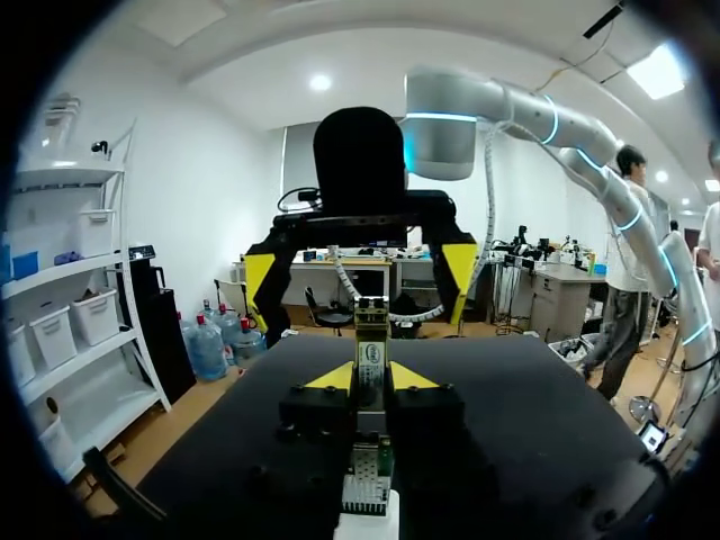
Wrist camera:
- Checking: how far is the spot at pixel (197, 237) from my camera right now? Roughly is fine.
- 6 feet.
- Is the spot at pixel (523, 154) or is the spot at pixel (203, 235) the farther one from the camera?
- The spot at pixel (523, 154).
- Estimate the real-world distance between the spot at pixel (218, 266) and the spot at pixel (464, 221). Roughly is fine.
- 10 feet.
